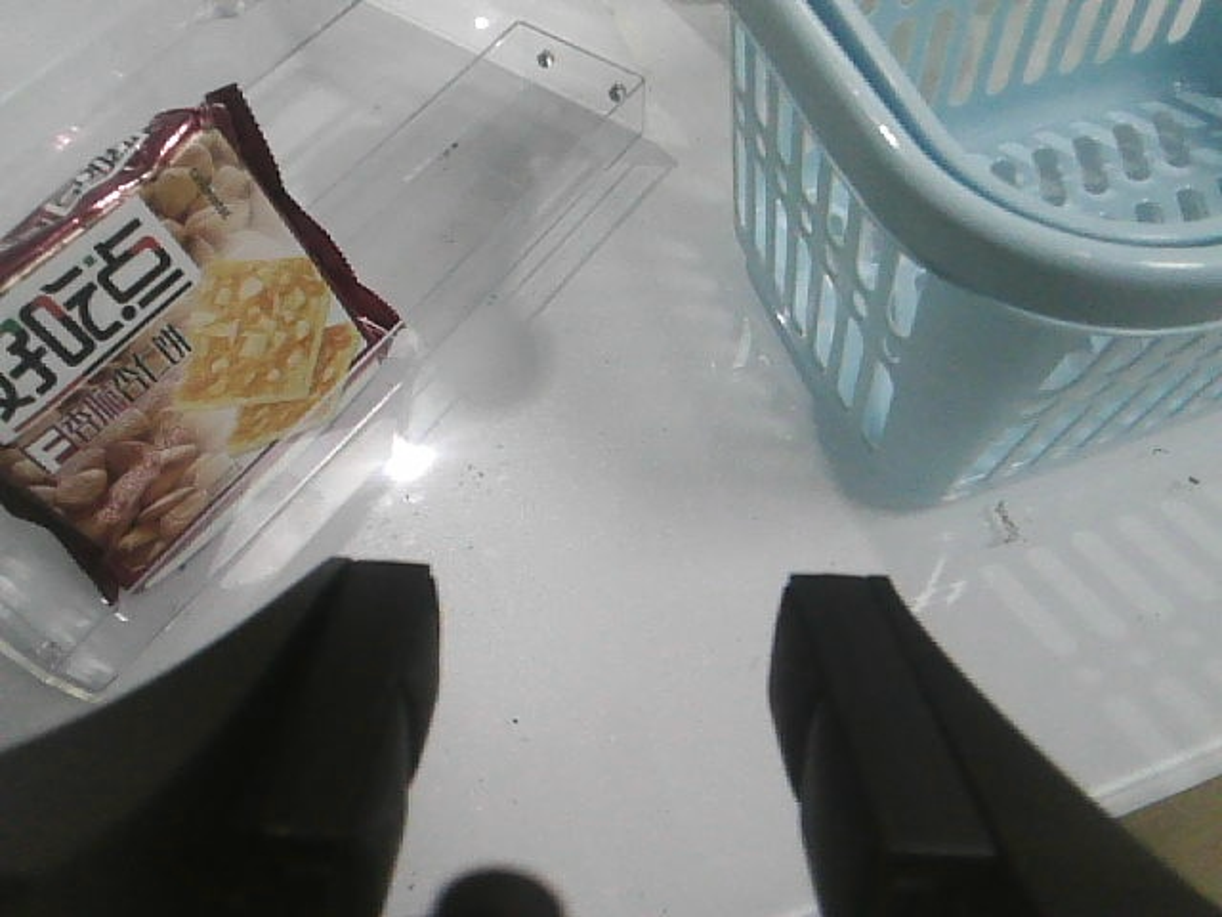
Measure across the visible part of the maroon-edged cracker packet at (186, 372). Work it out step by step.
True size: about 11.7 cm
Edge pixels: (42, 206), (268, 467)
Apparent size = sqrt((268 - 42)^2 + (467 - 206)^2) = 345 px
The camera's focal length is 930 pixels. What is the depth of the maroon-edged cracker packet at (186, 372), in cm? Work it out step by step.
Distance = focal length * true size / apparent size = 930 * 11.7 / 345 = 31.5 cm
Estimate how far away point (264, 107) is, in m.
0.495
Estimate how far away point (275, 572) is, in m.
0.360
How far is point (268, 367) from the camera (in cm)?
34.7
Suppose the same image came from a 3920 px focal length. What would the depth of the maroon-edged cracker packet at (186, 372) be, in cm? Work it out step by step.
Distance = focal length * true size / apparent size = 3920 * 11.7 / 345 = 132.9 cm
